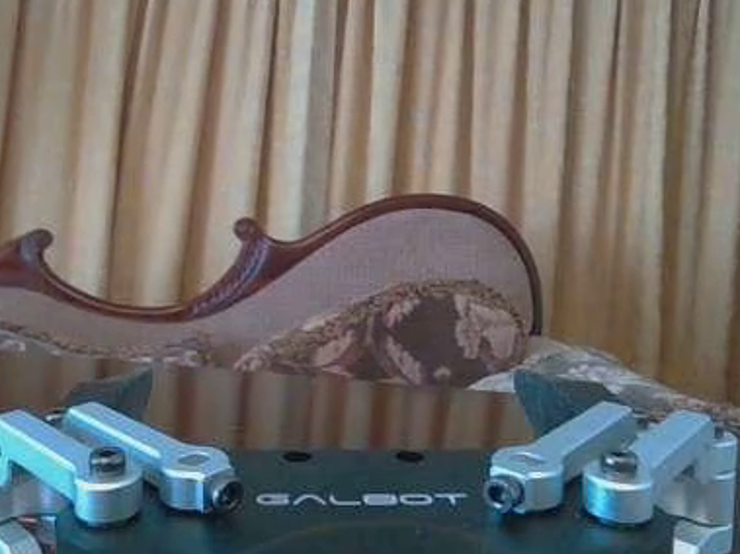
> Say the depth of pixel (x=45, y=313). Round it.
6 ft.
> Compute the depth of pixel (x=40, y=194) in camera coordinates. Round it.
8 ft.
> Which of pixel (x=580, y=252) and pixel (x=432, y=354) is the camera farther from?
Pixel (x=580, y=252).
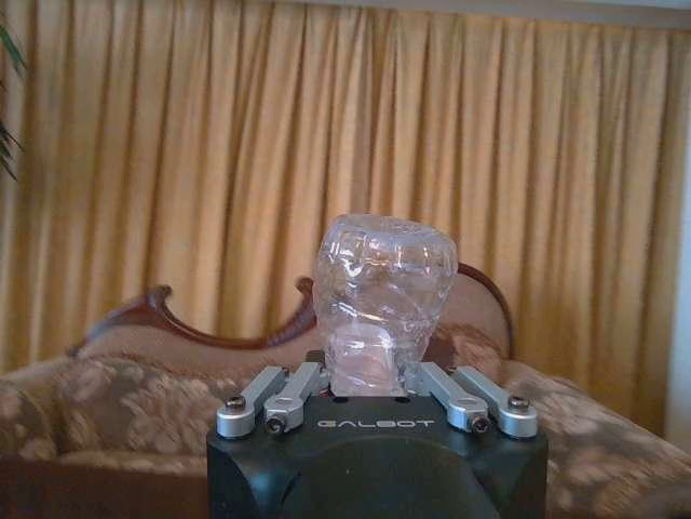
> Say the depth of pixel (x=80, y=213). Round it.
7 ft.
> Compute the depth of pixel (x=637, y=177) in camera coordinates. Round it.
7 ft.
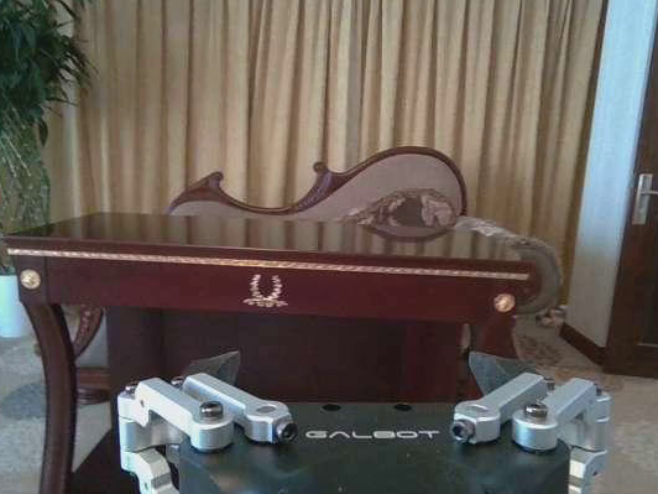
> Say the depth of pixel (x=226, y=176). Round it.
10 ft.
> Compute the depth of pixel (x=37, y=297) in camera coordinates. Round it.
4 ft.
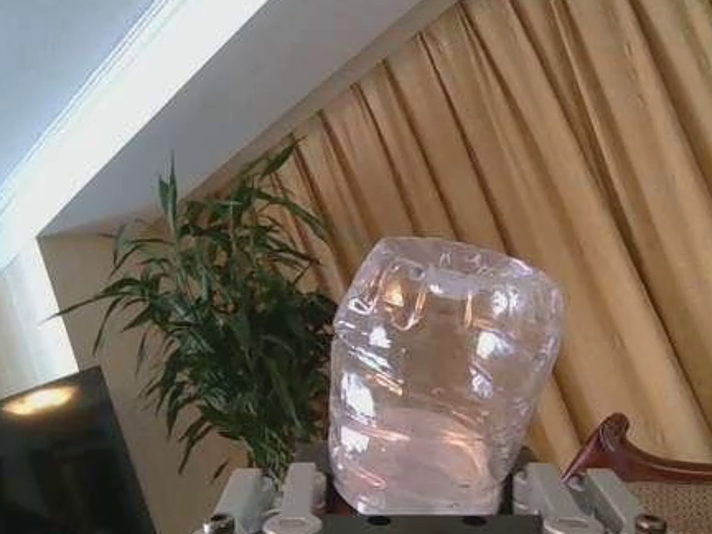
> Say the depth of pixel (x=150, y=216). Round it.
10 ft.
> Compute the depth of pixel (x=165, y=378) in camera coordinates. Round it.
7 ft.
